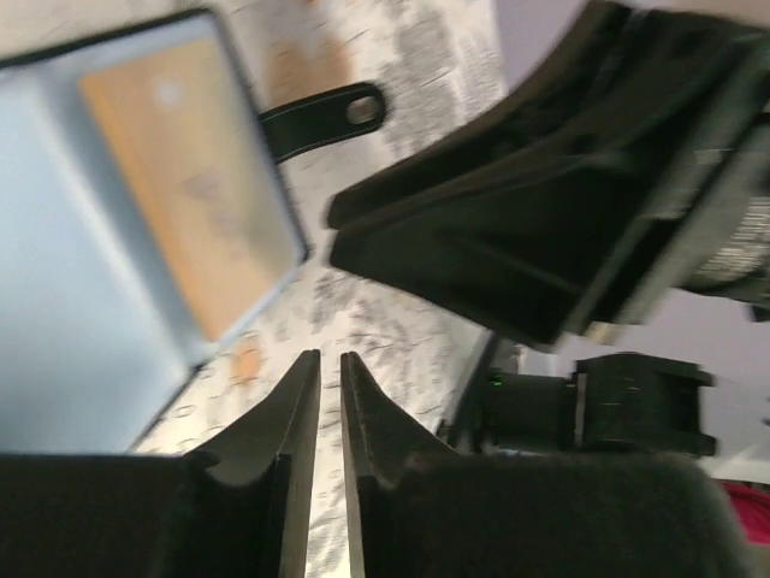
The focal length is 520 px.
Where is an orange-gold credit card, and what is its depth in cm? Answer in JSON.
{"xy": [167, 107], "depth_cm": 15.2}
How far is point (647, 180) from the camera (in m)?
0.140
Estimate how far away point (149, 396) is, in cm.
16.2
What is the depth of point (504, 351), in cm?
47.5
